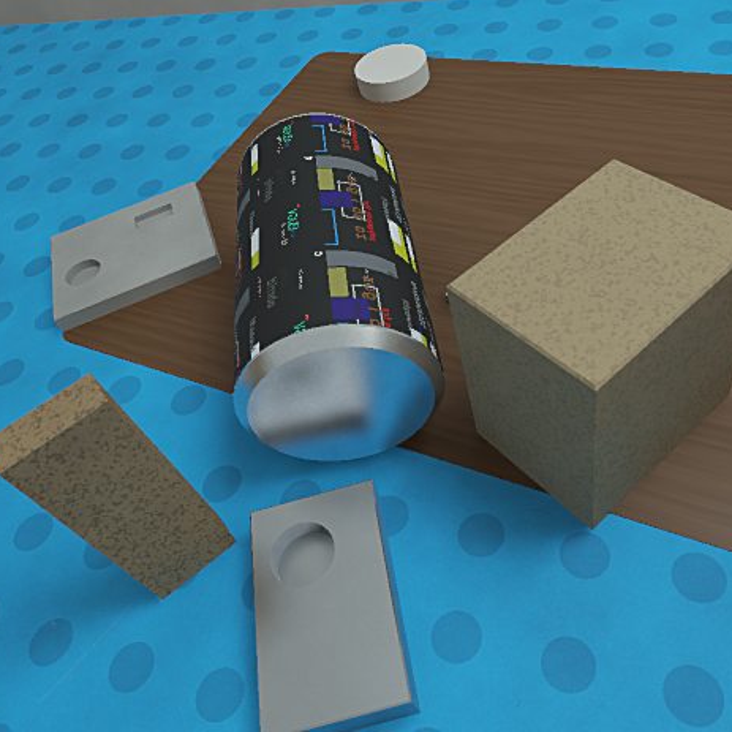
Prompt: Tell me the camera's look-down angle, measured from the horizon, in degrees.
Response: 49

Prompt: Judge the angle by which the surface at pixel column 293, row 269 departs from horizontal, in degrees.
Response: 6

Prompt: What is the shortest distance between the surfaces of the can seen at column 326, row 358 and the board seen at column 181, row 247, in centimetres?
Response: 2.9

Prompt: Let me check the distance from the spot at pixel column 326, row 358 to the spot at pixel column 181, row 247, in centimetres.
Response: 16.1

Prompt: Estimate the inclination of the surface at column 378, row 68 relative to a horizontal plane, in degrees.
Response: 0

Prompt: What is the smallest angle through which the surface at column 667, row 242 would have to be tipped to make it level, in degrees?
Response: 0

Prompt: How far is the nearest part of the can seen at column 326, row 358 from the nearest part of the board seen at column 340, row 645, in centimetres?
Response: 1.4

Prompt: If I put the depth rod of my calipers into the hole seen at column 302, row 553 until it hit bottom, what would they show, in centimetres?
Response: 0.7

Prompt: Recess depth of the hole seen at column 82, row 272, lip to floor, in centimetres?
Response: 0.4

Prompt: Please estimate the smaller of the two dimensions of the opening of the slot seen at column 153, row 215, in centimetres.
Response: 1.0

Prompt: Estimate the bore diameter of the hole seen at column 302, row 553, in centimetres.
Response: 2.0

